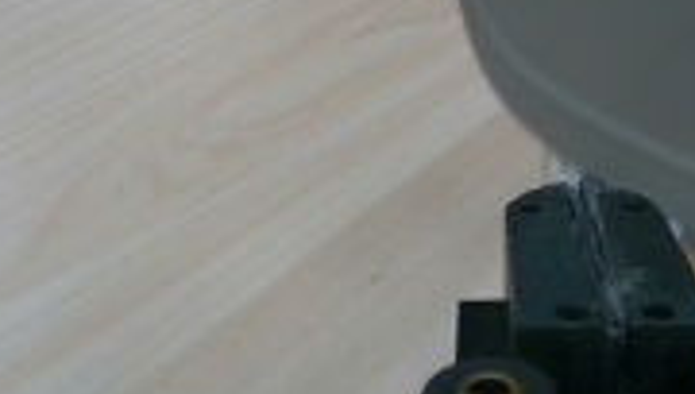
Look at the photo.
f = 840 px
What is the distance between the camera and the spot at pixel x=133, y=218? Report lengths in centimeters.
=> 26.9 centimetres
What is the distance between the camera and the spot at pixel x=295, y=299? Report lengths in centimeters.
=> 24.2 centimetres
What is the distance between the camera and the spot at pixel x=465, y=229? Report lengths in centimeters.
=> 25.6 centimetres
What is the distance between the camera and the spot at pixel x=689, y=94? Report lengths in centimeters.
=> 13.9 centimetres
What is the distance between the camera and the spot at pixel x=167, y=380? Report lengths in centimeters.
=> 22.7 centimetres
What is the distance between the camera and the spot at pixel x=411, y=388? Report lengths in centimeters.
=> 21.9 centimetres
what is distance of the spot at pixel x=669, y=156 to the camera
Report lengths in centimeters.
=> 14.5 centimetres
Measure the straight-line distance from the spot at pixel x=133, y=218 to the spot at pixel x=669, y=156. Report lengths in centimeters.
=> 17.4 centimetres
